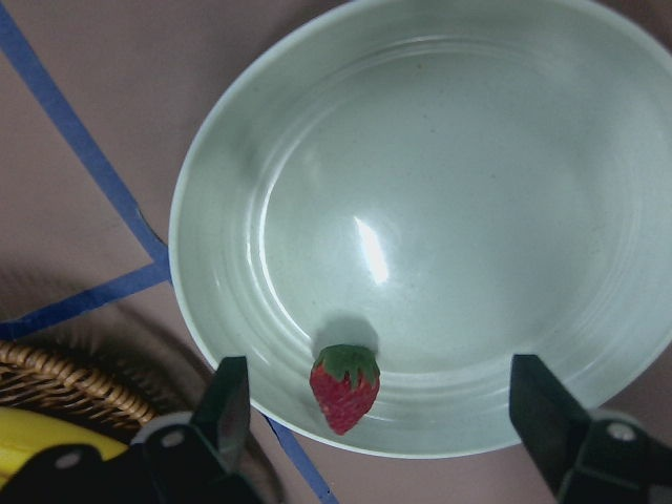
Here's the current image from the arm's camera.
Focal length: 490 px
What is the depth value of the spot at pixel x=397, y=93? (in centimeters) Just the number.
16.3

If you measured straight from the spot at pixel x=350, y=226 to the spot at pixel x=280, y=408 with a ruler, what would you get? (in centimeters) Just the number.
8.9

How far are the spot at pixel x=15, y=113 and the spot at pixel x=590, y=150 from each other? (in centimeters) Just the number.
20.5

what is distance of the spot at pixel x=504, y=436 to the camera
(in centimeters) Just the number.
22.6

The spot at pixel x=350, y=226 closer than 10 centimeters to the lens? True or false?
False.

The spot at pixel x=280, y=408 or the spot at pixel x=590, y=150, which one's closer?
spot at pixel x=590, y=150

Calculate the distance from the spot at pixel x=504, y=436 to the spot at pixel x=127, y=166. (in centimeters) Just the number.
19.9

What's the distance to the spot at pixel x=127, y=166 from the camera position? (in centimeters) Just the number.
18.5

